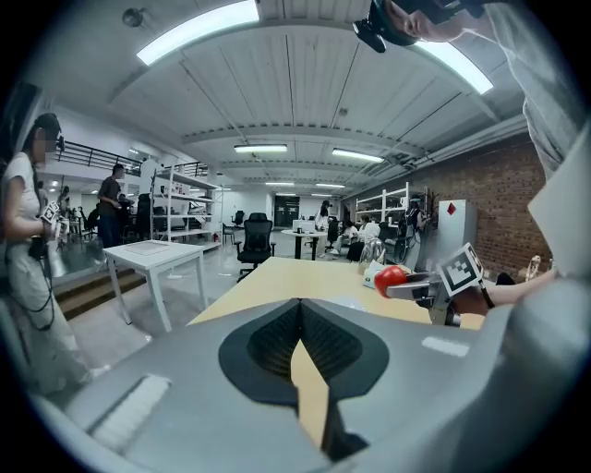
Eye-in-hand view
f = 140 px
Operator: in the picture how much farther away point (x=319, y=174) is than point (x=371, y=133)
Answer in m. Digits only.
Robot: 2.51
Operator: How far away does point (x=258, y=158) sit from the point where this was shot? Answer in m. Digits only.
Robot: 3.47
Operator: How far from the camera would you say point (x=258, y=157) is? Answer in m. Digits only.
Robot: 3.45
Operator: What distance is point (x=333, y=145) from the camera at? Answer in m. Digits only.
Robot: 2.96
